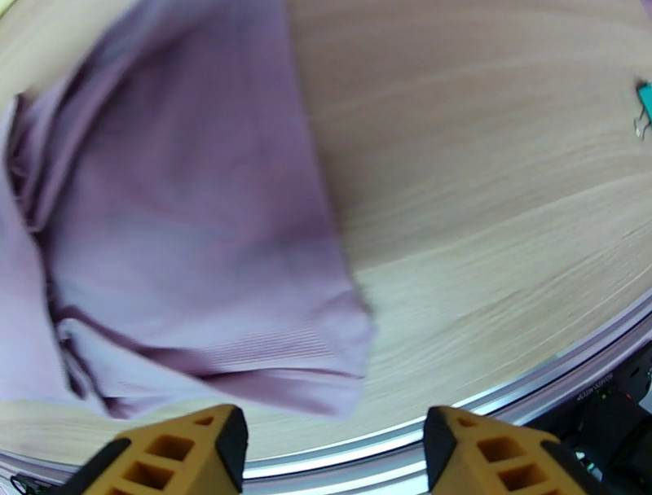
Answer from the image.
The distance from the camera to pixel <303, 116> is 164 mm.
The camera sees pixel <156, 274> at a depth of 174 mm.
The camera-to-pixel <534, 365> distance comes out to 193 mm.
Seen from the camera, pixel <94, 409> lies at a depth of 167 mm.
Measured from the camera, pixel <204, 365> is 183 mm away.
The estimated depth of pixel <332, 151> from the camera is 168 mm.
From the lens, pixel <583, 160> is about 172 mm away.
